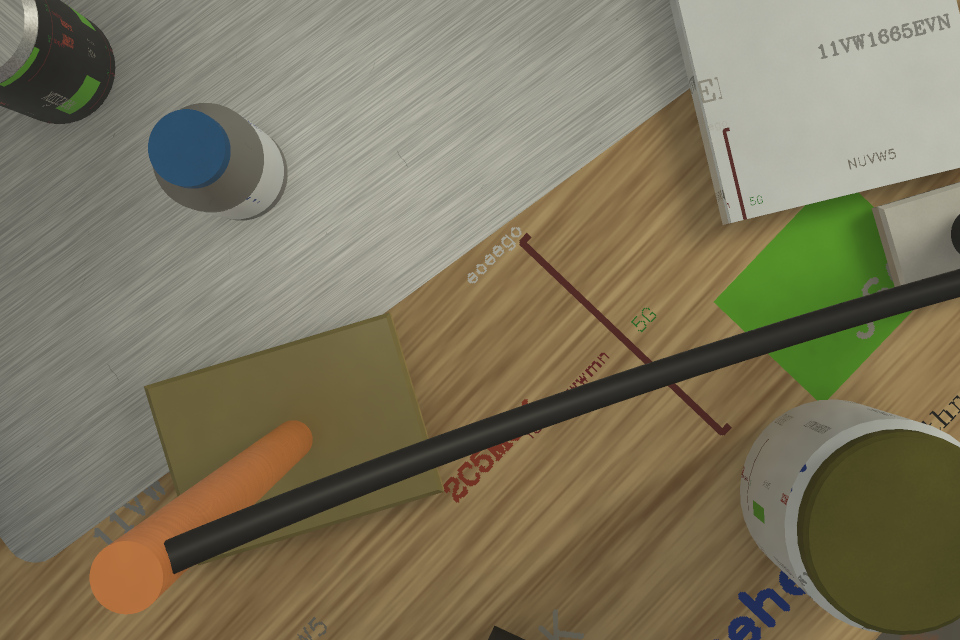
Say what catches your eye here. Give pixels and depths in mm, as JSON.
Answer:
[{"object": "bottle", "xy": [217, 162], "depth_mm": 587}]

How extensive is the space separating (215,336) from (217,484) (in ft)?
0.809

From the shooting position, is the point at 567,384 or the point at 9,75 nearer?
the point at 9,75

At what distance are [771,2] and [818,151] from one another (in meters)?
0.072

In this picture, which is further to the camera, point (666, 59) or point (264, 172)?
point (666, 59)

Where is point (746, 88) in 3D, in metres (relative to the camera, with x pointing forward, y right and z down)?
(0.702, 0.123, -0.107)

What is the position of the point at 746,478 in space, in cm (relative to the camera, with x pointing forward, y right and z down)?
(70.6, 12.4, 7.4)

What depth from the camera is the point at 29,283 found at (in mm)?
722

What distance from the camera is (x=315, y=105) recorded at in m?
0.720

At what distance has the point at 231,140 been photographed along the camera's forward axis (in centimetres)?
60.7

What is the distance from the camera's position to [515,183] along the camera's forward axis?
721 mm

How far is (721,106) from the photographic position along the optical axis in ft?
2.302

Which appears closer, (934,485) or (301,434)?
(934,485)

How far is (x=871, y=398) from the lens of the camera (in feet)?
2.377

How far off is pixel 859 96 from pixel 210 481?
1.224ft

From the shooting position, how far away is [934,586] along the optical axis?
595mm

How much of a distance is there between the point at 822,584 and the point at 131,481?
0.328 meters

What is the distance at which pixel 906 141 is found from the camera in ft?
2.304
